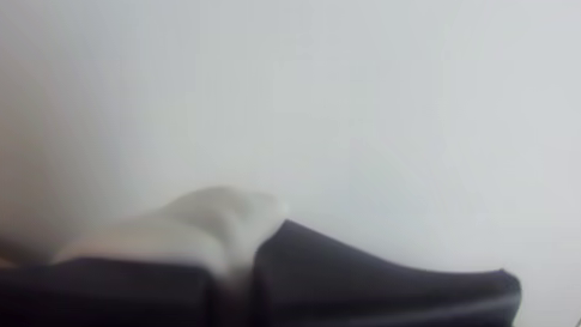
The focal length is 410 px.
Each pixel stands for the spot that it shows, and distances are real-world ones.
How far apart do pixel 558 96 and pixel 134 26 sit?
63.6cm

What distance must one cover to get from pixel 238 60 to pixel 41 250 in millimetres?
629

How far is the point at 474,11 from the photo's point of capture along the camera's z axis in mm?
481

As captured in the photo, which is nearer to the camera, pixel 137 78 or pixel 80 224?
pixel 137 78

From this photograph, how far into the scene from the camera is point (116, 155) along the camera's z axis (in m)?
0.64

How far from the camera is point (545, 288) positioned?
2.135 feet

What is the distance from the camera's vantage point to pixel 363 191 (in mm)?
609

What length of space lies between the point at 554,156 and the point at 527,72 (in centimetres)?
14.6

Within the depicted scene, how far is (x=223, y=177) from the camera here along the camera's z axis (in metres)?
0.63

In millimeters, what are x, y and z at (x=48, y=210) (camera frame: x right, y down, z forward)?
(-477, 108, 720)

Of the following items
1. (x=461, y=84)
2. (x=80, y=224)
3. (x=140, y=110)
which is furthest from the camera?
(x=80, y=224)

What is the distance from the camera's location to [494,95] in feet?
1.72

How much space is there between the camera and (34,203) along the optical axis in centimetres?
72.0

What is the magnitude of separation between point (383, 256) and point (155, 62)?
0.47m

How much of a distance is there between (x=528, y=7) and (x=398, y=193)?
12.93 inches

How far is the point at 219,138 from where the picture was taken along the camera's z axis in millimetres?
601

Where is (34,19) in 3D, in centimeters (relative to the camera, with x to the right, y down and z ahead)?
(-42.2, -22.9, 55.4)

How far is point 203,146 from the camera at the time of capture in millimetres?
610

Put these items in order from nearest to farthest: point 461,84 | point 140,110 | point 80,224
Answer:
point 461,84
point 140,110
point 80,224

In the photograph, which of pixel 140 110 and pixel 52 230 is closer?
pixel 140 110

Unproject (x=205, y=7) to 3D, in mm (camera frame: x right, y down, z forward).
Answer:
(-113, -210, 521)

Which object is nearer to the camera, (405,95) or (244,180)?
(405,95)

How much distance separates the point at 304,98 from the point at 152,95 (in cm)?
22.7
